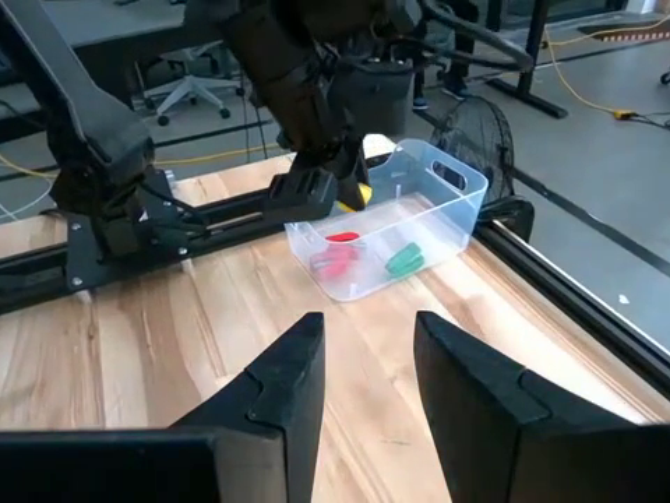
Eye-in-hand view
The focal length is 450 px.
Let me know whether the spot at pixel (366,338) is farther from the camera than 100 centimeters. True or false? false
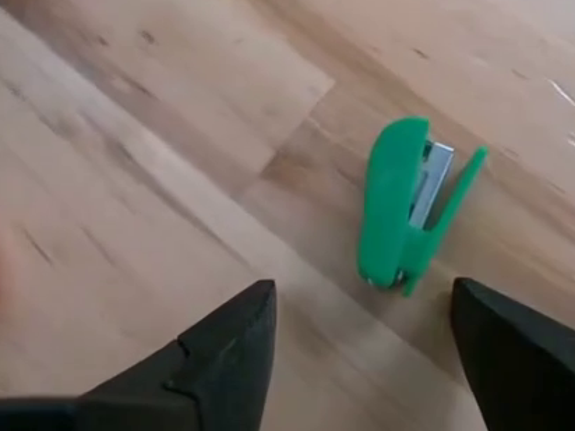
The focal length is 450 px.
Let me know whether the spot at pixel (98,129) is farther from the camera than 20 centimeters. True or false? false
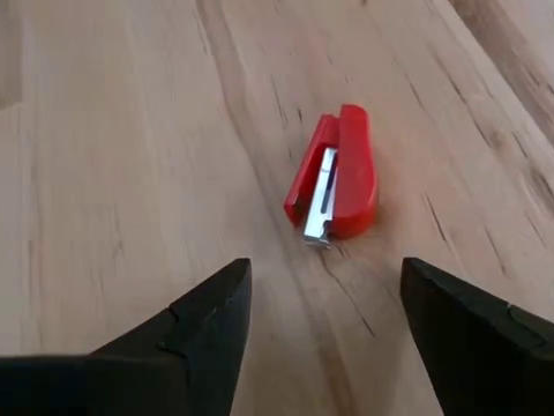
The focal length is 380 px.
Let me know whether the spot at pixel (530,155) is farther from the camera than 20 centimeters. True or false? false
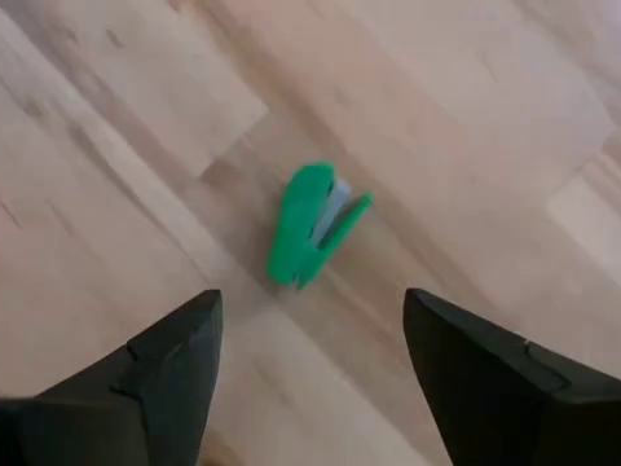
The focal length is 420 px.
Let me know whether the spot at pixel (585,291) is farther from the camera than 10 centimeters. True or false? true
